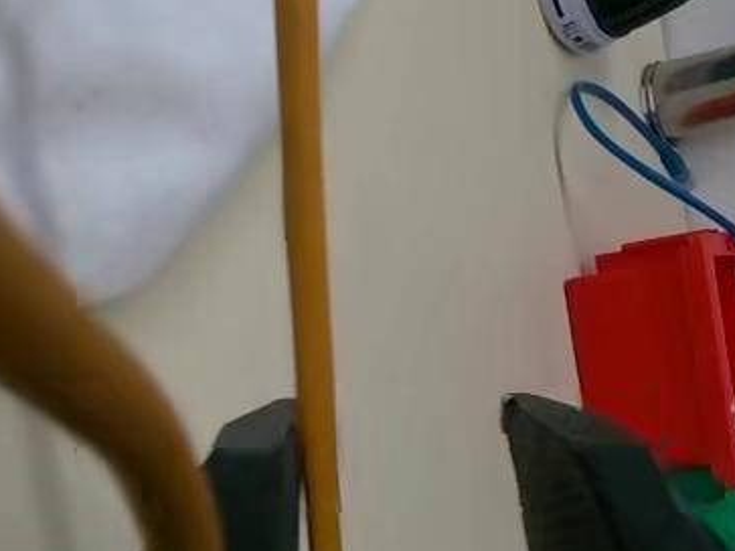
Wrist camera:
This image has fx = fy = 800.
Taking depth into account, what's the distance between pixel (165, 418) and pixel (539, 98)?
A: 21 centimetres
B: 42 centimetres
Answer: B
Give me the depth of pixel (539, 98).
A: 5 centimetres
B: 21 centimetres
C: 10 centimetres
D: 45 centimetres
Answer: D
Depth estimate for pixel (547, 130), please.
A: 11 centimetres
B: 94 centimetres
C: 46 centimetres
D: 22 centimetres
Answer: C
